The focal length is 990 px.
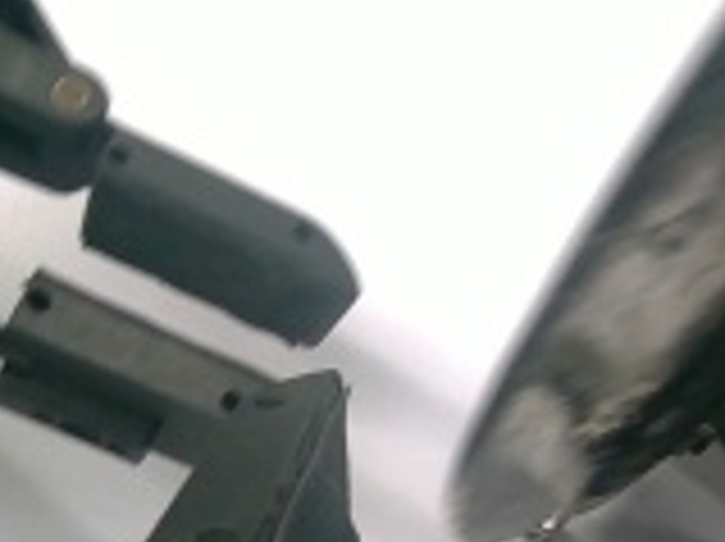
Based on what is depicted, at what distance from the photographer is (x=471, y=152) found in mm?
260

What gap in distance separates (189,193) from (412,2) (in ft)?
0.600

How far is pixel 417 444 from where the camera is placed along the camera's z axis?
0.193 m

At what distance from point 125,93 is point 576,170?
138mm

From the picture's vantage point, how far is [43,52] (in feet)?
0.502

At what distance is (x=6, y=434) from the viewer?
0.698 ft

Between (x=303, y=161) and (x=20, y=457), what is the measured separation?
10.5cm

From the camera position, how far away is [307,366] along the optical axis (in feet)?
0.701

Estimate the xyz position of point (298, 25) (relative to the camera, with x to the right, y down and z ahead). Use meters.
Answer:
(-0.018, -0.075, 0.322)

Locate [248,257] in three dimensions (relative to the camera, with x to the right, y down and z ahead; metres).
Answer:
(-0.017, -0.002, 0.158)

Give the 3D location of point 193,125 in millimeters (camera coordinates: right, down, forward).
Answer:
(-45, -40, 289)

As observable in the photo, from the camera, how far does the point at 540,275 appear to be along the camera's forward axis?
22.2 centimetres

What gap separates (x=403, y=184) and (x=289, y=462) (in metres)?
0.176

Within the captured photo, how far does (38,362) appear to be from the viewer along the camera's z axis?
0.445 feet

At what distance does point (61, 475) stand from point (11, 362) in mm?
72

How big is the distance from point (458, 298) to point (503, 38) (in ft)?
0.359

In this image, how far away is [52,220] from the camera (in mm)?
266

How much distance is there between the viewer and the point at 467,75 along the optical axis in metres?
0.286
